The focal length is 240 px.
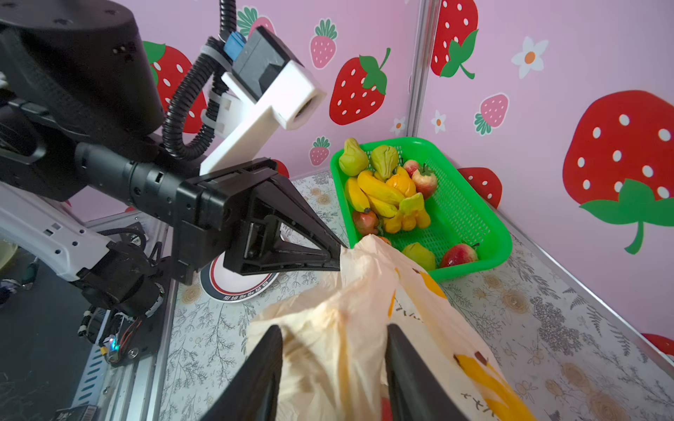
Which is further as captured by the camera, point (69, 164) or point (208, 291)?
point (208, 291)

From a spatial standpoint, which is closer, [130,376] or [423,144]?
[130,376]

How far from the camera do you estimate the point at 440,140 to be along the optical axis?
70.6 centimetres

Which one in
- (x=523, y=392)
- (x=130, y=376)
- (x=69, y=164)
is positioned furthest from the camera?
(x=130, y=376)

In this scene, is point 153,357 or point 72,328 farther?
point 72,328

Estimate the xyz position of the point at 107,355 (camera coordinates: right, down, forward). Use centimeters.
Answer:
(-36.9, 23.1, 38.5)

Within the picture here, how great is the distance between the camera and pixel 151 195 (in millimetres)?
161

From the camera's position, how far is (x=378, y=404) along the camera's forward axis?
8.6 centimetres

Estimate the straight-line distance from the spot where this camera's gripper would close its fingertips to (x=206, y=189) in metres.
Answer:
0.10

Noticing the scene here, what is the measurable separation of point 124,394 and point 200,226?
0.43 meters

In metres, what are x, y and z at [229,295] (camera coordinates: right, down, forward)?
(-0.201, 0.166, 0.458)

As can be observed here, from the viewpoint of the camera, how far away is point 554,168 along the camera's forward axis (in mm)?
438

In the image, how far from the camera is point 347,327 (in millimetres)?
98

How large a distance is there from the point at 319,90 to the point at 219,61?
6.4 cm

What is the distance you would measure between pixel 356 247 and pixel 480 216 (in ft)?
1.25

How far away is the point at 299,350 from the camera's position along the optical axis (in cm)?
10.0

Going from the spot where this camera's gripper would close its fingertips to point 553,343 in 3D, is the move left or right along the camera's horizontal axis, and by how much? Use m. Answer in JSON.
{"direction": "right", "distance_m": 0.343}

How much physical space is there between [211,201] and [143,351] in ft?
1.46

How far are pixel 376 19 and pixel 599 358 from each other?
739 mm

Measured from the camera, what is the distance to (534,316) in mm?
394

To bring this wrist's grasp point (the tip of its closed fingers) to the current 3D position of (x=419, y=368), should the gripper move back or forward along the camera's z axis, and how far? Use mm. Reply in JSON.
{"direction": "back", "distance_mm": 25}

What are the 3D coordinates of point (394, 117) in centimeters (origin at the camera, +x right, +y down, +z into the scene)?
(19.9, -26.7, 76.7)

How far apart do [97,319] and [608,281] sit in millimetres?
918

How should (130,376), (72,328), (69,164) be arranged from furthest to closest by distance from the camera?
1. (72,328)
2. (130,376)
3. (69,164)

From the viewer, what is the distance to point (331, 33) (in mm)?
568

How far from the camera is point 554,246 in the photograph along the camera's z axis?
469 mm

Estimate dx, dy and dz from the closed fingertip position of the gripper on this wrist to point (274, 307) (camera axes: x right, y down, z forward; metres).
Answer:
(-0.029, -0.001, 0.028)
